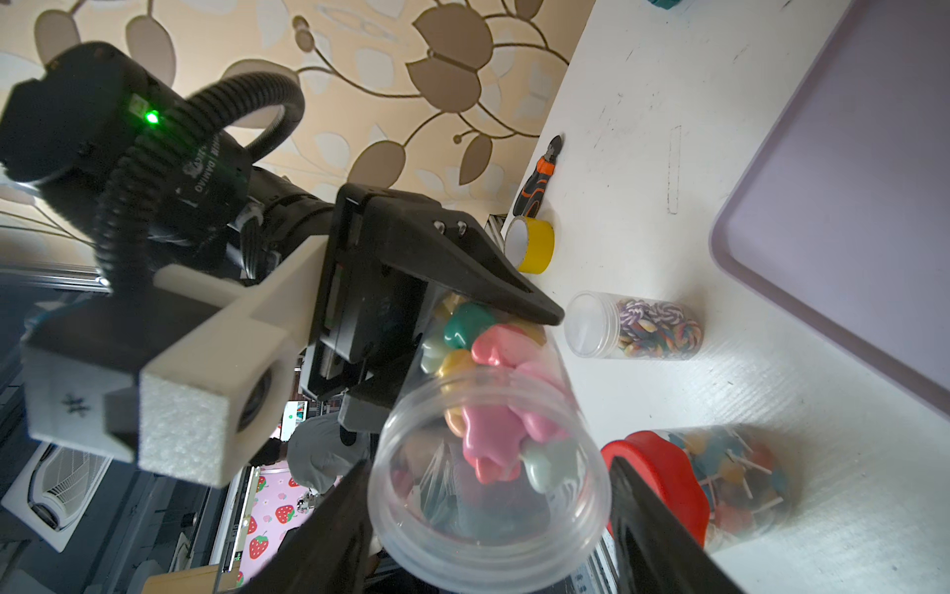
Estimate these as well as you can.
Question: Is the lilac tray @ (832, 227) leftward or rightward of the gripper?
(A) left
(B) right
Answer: B

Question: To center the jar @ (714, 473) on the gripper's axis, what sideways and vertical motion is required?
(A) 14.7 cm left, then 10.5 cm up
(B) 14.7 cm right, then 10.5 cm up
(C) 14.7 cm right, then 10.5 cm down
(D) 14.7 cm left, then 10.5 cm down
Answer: C

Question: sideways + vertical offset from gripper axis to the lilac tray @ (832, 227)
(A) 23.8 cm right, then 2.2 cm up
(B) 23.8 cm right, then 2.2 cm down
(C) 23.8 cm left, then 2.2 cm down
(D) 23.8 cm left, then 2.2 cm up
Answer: A

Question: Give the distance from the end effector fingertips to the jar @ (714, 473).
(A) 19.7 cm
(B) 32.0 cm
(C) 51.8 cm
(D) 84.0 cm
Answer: A

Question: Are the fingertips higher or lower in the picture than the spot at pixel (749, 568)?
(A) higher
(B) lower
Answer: A

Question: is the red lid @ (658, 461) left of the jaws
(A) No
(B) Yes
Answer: A

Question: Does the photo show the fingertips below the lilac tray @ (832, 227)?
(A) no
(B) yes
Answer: B

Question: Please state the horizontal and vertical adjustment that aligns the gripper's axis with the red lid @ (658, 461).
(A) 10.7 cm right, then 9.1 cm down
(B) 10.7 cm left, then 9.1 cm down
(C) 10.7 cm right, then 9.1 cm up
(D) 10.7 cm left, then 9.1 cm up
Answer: A

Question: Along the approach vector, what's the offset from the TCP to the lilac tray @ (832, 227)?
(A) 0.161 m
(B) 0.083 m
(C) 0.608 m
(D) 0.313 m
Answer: A

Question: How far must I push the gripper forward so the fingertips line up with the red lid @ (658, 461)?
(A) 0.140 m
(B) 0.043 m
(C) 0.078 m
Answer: C

